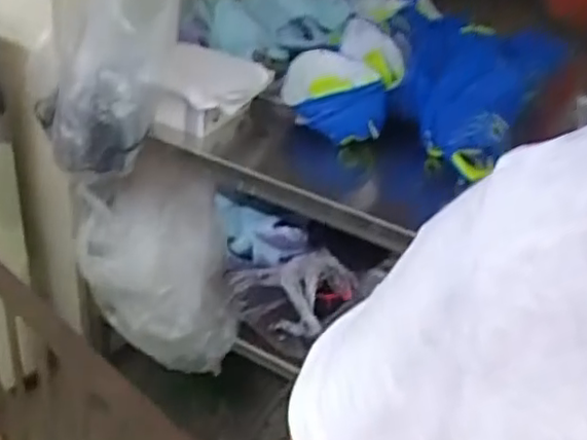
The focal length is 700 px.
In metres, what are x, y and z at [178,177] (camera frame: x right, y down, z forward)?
(-0.232, -0.086, 1.398)

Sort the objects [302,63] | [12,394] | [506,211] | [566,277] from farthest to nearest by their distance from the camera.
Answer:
[302,63] > [12,394] > [506,211] > [566,277]

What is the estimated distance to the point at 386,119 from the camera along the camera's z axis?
130.1cm

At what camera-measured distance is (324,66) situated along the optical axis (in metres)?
1.346

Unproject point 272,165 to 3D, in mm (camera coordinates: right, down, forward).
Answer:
(-38, -102, 1285)

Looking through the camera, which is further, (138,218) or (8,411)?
(138,218)

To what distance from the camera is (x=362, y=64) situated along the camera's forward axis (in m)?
1.381

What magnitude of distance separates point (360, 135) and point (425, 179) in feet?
0.541

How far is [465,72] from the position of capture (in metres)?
1.322

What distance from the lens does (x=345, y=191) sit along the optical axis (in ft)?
4.455

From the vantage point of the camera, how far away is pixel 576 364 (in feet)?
0.715

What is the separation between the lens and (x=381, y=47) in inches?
54.61

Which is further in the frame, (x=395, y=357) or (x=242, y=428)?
(x=242, y=428)

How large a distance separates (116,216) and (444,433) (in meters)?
1.199

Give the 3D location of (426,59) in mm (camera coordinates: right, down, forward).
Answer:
(245, -297, 1295)

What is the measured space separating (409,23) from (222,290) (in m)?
0.760

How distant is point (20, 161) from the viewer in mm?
1521

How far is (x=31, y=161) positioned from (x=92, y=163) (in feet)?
1.248

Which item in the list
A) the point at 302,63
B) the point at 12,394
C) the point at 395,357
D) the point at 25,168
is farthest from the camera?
the point at 25,168

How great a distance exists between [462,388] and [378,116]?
107.9 cm

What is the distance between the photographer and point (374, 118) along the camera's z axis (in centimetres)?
129.5

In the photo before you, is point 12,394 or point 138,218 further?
point 138,218

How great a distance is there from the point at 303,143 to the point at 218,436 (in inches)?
29.58
